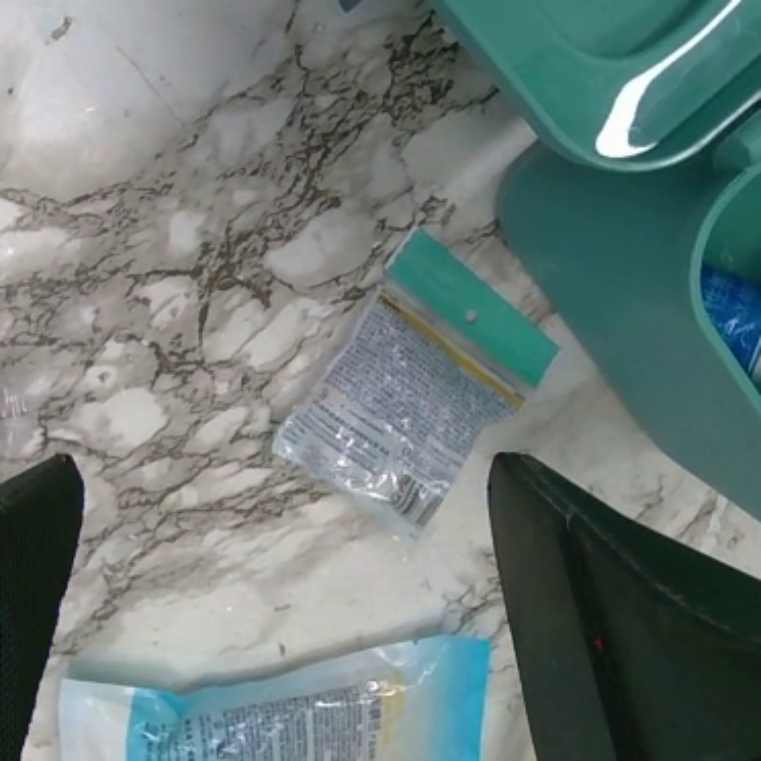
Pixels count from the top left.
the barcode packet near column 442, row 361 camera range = 29.5cm
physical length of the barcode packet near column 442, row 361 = 9.1cm
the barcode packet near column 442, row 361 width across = 6.2cm
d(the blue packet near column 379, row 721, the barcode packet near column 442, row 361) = 14.9cm
